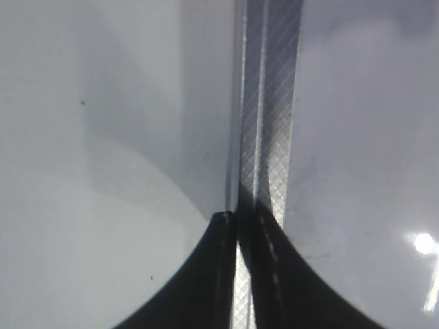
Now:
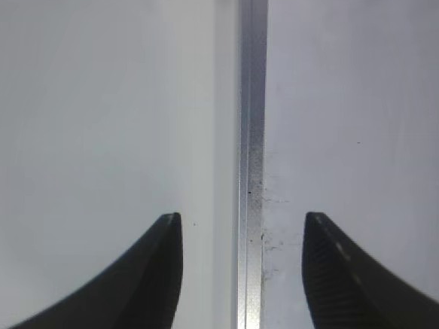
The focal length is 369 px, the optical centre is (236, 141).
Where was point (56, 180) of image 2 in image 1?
out of view
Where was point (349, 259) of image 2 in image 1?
on the gripper
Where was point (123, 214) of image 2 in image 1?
out of view
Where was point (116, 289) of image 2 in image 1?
on the gripper
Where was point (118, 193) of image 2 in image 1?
out of view
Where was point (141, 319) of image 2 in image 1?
on the gripper
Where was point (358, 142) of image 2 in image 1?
out of view
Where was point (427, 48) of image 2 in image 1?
out of view
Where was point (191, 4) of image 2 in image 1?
out of view
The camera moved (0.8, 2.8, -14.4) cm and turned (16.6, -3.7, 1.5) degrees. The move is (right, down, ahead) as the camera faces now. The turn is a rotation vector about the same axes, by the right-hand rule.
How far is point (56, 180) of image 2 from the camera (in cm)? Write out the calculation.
In image 1: out of view, so can't triangulate
Depth by eye ≈ 24.8 cm
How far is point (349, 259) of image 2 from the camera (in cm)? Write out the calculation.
In image 1: it moves with the camera, so can't triangulate
Depth by eye ≈ 8.8 cm
